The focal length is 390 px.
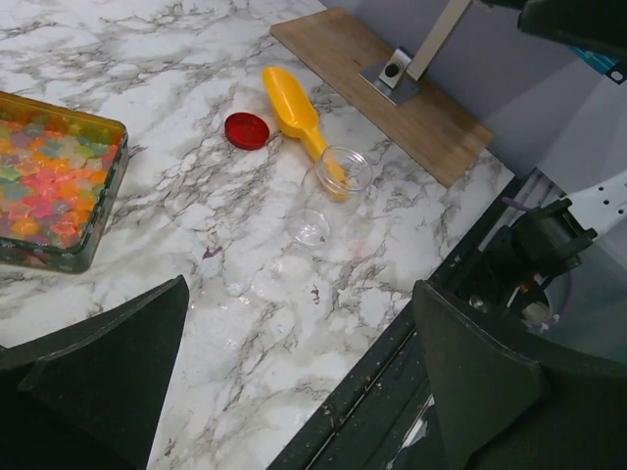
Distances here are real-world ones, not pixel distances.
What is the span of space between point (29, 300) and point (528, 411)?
0.426 meters

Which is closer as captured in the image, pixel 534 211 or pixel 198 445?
pixel 198 445

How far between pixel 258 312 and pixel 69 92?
0.380 meters

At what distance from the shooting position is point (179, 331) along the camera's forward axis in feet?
0.461

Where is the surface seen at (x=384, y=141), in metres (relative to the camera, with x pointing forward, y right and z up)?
(0.668, 0.118, 0.171)

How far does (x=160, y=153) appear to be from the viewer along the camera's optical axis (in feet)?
1.624

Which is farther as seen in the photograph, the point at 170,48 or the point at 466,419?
the point at 170,48

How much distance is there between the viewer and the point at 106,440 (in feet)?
0.299

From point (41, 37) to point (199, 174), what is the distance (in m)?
0.299

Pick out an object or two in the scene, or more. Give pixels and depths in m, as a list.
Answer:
- jelly tin (103, 187): 0.385 m

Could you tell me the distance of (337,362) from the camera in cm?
43.5

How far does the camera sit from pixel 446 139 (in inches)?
28.27

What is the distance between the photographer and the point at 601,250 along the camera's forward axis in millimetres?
725

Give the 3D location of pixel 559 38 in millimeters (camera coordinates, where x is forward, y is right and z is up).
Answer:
(170, 109, 90)

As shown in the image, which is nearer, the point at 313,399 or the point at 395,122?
the point at 313,399

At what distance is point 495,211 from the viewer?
679 millimetres

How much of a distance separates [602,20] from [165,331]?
0.216 metres

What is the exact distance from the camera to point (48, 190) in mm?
405
